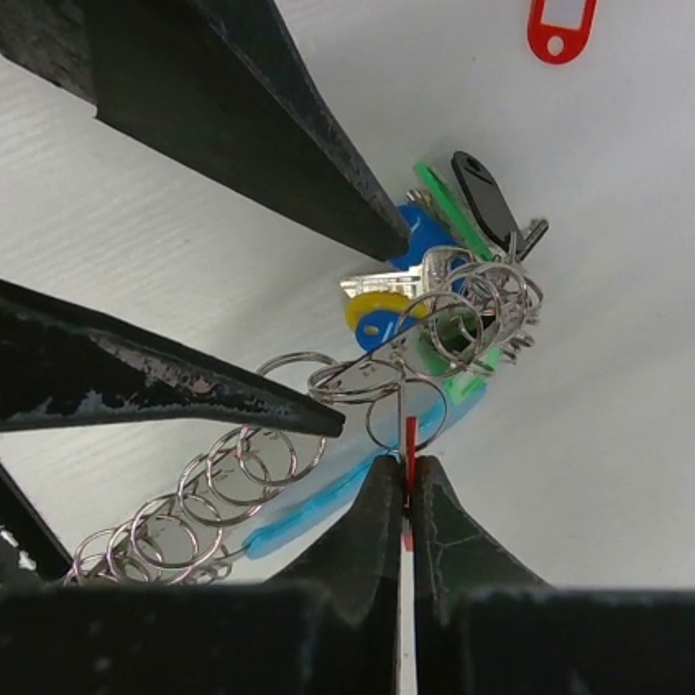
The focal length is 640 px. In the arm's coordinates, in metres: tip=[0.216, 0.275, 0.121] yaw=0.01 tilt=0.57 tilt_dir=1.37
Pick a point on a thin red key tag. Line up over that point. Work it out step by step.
Thin red key tag: pixel (559, 25)
Going straight down, the gripper lands at: (376, 353)
Gap right in the picture ≈ 0.065 m
Gap up in the picture ≈ 0.113 m
Picture right, in the arm's axes = (cos(yaw), sin(yaw)) = (cos(0.01), sin(0.01)) = (1.000, 0.010)
Picture up, in the arm's axes = (-sin(yaw), cos(yaw)) = (-0.010, 1.000)
Move = gap right * picture right + gap up * picture up = 0.065 * (1.000, 0.010) + 0.113 * (-0.010, 1.000) = (0.064, 0.114) m
New position = tip + move = (0.216, 0.275) + (0.064, 0.114) = (0.280, 0.389) m
Length of the move = sqrt(0.064^2 + 0.114^2) = 0.131 m
Lined up already (within 0.02 m)? 0.131 >= 0.02, so no
